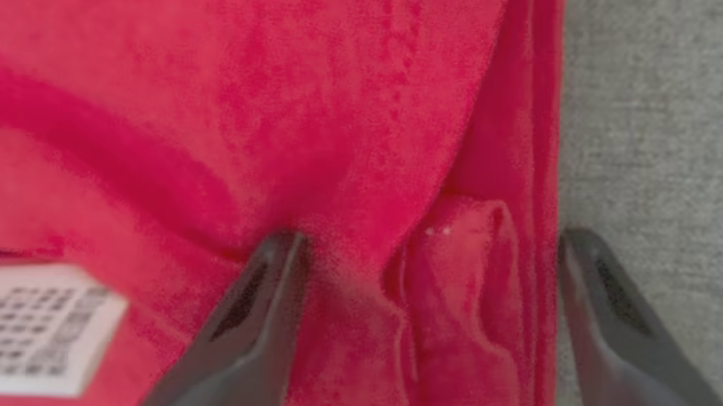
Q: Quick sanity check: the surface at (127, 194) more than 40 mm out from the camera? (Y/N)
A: Y
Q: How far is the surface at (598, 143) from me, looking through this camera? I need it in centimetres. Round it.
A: 9 cm
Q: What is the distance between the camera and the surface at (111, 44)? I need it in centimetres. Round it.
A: 10 cm
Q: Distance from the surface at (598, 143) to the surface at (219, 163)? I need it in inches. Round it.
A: 2 in
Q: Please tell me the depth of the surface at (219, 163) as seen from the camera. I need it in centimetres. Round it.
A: 10 cm
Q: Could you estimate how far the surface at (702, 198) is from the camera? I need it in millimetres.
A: 83 mm
